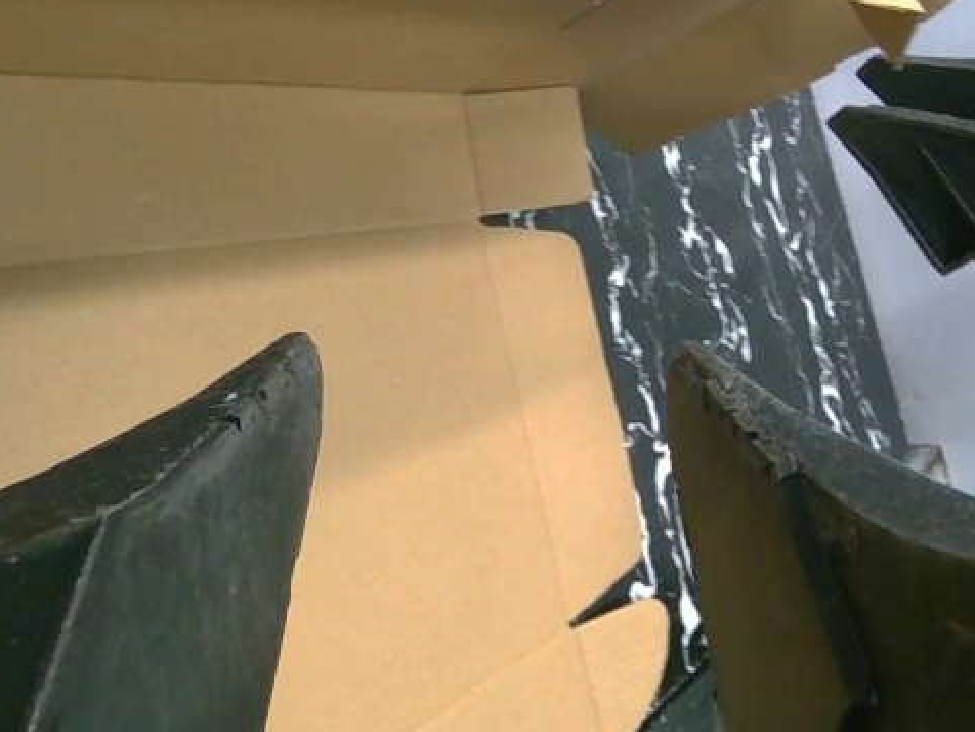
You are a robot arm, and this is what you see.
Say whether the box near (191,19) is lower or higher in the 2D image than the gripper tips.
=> Higher.
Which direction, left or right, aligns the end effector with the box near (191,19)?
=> Left.
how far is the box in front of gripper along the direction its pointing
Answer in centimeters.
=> Approx. 13cm.
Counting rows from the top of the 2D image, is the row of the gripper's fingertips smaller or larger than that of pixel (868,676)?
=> Smaller.
